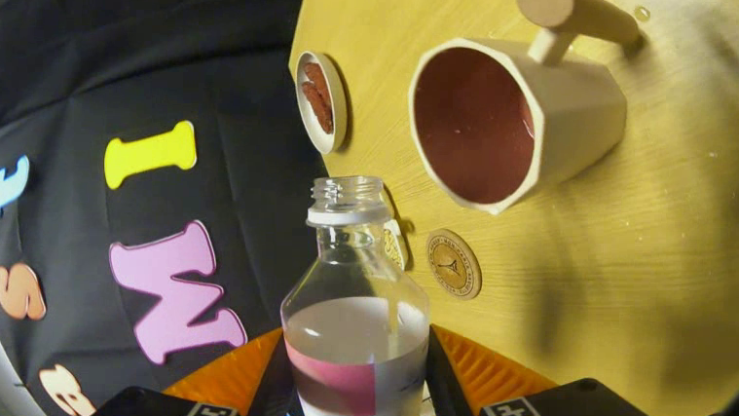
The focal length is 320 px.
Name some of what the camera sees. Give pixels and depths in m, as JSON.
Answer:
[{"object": "small white dish", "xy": [321, 101], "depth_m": 0.542}, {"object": "round tan coaster", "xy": [453, 263], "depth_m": 0.332}, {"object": "wooden table", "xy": [609, 257], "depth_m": 0.166}, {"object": "cream faceted cup", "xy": [510, 121], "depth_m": 0.164}]

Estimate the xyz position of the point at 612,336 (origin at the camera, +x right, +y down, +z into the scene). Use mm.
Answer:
(178, 108, 163)

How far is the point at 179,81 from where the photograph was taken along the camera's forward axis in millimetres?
804

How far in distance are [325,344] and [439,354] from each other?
0.048m

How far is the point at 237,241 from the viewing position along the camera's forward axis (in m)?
0.687

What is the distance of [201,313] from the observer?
0.612 m

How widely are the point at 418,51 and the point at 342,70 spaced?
211mm

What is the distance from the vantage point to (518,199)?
0.111 m

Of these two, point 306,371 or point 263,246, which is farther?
point 263,246

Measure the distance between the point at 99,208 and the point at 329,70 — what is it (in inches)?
28.59

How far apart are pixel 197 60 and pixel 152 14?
26.6cm

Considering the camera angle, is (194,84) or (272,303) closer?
(272,303)

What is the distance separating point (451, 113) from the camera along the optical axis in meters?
0.158

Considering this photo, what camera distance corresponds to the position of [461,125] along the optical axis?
0.162 meters

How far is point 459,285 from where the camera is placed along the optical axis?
332 mm

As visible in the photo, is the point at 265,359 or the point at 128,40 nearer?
the point at 265,359

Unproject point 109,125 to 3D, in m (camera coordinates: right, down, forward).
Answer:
(-0.798, -0.287, 0.708)

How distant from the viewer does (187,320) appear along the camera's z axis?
1.964 ft
